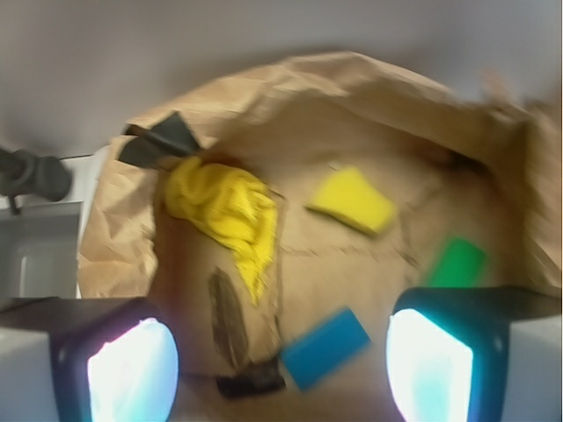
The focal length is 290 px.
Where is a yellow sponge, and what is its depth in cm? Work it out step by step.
Pixel: (354, 200)
Edges: (344, 224), (365, 178)
Apparent size = √((365 − 344)² + (224 − 178)²) = 51 px
True size ≈ 3.8 cm
Depth = focal length × true size ÷ apparent size = 290 × 3.8 ÷ 51 = 21.6 cm
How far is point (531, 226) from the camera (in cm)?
13.5
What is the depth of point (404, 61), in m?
0.187
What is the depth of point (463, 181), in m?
0.224
